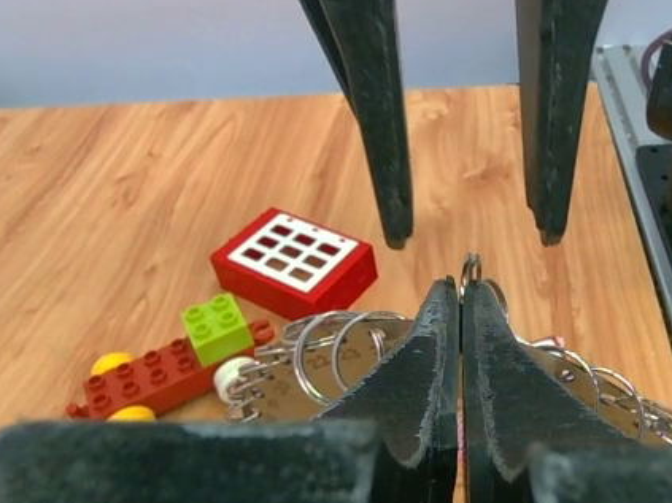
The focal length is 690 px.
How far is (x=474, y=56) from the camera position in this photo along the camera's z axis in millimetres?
743

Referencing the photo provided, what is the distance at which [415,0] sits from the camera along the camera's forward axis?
2.344ft

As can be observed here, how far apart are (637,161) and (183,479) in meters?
0.58

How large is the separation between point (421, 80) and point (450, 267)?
345mm

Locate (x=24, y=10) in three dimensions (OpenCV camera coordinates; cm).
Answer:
(-32.8, -26.2, 79.9)

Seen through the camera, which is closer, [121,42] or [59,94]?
[121,42]

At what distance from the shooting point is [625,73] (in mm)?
664

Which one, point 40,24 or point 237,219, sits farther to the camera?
point 40,24

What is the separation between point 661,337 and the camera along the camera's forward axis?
41.1 centimetres

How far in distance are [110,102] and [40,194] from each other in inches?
9.17

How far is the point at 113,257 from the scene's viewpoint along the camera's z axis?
0.57 metres

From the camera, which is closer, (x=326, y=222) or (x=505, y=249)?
(x=505, y=249)

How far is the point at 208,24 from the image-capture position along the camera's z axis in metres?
0.78

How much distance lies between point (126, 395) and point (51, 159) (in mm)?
359

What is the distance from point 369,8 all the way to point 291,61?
692 mm

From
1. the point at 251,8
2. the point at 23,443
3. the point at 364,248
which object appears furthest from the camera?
the point at 251,8

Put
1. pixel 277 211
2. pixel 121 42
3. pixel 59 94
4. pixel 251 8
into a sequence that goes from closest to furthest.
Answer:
pixel 277 211, pixel 251 8, pixel 121 42, pixel 59 94

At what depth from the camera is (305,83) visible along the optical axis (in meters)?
0.80

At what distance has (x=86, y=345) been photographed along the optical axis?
0.51 meters

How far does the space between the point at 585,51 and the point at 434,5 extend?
2.101ft

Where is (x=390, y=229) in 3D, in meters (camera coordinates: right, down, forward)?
(0.011, -0.005, 0.139)

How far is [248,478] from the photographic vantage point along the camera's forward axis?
0.04 meters

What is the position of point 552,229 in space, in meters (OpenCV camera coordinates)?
(0.044, -0.004, 0.135)
